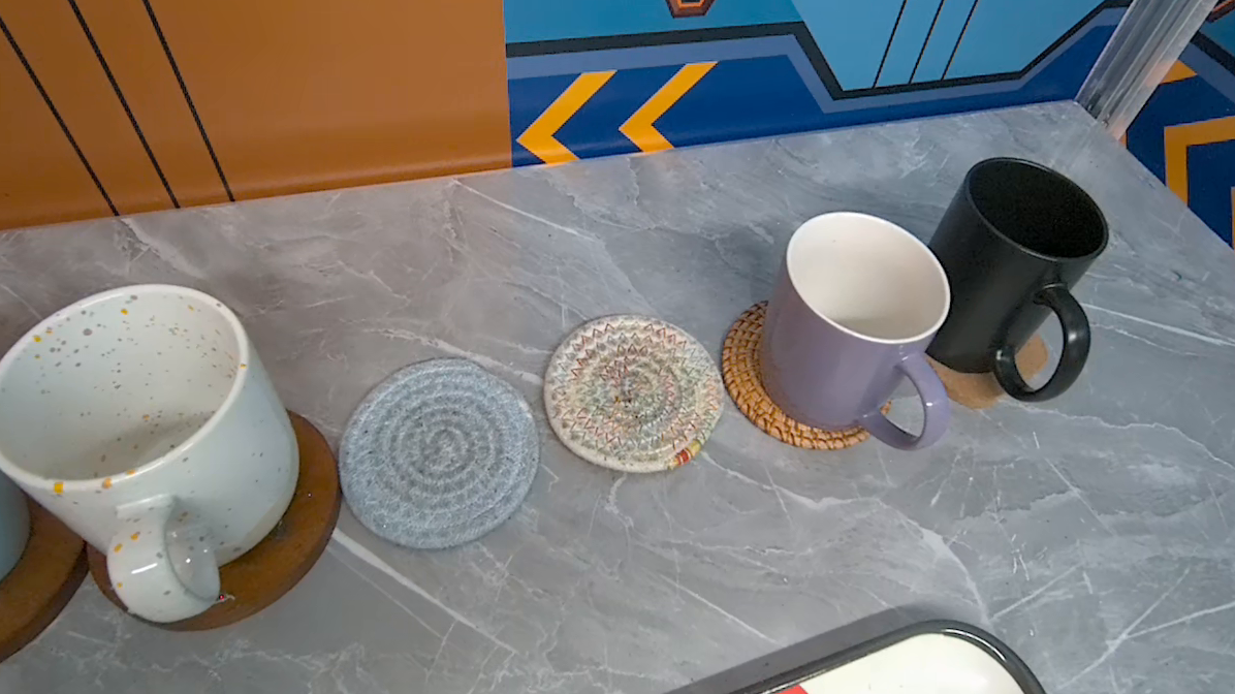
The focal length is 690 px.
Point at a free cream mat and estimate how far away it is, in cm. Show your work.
Pixel: (634, 390)
Edge pixels: (542, 394), (723, 394)
Span in pixels = 723 - 542 = 181 px
Actual span ≈ 10.7 cm
Depth = focal length · actual span / span in pixels = 690 · 10.7 / 181 = 40.8 cm
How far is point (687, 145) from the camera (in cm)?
59.6
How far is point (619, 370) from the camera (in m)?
0.418
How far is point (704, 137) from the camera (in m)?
0.596
